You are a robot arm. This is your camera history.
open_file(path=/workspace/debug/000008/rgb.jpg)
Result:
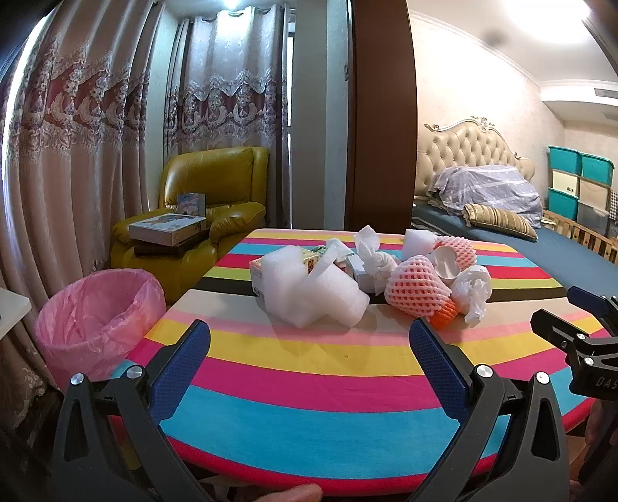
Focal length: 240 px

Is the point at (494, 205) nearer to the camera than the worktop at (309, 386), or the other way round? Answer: The worktop at (309, 386).
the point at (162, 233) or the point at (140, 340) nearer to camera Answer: The point at (140, 340).
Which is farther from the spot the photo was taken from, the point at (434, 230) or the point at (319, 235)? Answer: The point at (434, 230).
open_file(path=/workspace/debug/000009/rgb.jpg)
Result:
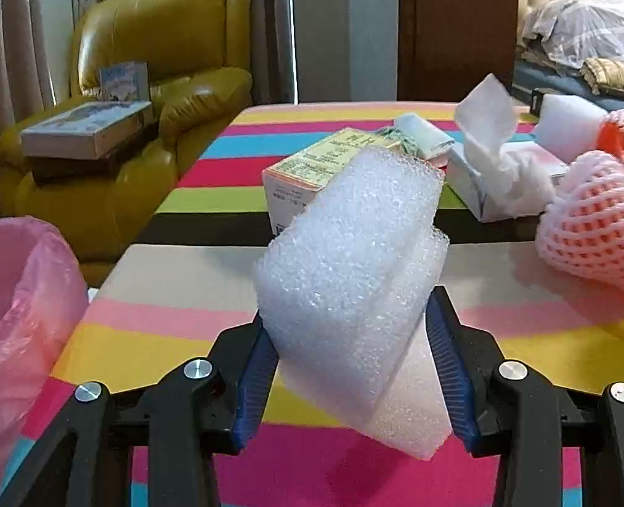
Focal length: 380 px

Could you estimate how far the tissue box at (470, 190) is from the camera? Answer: Approx. 10.4 inches.
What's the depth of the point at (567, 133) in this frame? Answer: Approx. 11.6 inches.
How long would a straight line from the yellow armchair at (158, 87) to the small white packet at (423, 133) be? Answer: Approx. 49.9 inches.
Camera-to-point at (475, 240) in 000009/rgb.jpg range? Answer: Approx. 9.7 inches.
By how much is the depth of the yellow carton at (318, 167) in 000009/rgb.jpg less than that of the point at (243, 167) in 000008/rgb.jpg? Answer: 49.9 inches.
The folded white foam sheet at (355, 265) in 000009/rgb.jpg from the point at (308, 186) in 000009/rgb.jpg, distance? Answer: Approx. 5.8 inches.
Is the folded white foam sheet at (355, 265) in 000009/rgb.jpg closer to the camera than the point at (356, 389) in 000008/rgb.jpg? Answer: Yes.
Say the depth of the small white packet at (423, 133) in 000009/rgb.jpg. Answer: Approx. 13.3 inches.
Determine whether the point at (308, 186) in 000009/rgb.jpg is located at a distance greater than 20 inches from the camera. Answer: No.
